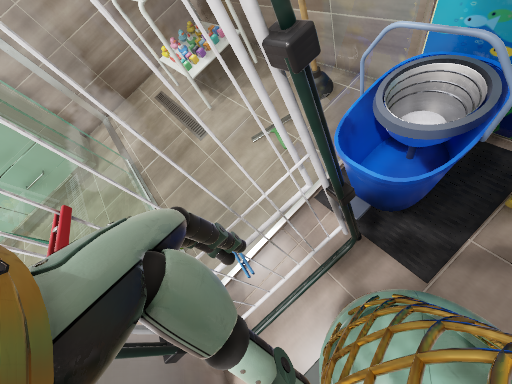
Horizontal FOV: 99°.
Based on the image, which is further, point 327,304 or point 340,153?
point 327,304

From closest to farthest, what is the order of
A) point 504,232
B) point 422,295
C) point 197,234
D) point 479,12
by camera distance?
point 197,234, point 422,295, point 479,12, point 504,232

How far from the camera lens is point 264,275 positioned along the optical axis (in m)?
0.78

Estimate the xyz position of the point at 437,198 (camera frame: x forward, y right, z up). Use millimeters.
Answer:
(669, 555, -20)

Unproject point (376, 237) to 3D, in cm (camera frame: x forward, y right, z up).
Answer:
(68.8, 37.9, -14.3)

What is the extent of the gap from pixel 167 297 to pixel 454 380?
1.841 feet

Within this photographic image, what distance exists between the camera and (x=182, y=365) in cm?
59.5

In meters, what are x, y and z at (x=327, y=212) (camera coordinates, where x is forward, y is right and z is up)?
(0.789, 0.258, -0.074)

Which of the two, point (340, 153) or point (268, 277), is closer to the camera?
point (340, 153)

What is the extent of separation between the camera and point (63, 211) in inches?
9.16

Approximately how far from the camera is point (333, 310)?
65.6 cm

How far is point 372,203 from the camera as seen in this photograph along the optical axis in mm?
704

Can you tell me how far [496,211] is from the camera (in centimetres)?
60.6

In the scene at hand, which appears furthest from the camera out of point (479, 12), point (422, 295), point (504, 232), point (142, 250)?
point (504, 232)

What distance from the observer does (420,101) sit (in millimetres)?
639

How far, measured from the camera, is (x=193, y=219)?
12.3 centimetres

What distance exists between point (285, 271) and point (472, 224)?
55.5cm

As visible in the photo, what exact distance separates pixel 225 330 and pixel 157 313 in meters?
0.02

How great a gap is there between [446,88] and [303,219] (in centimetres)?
55.3

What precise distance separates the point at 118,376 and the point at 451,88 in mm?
1030

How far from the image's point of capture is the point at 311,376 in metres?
0.61

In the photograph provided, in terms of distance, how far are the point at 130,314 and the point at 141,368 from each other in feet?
2.03

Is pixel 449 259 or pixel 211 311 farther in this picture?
pixel 449 259
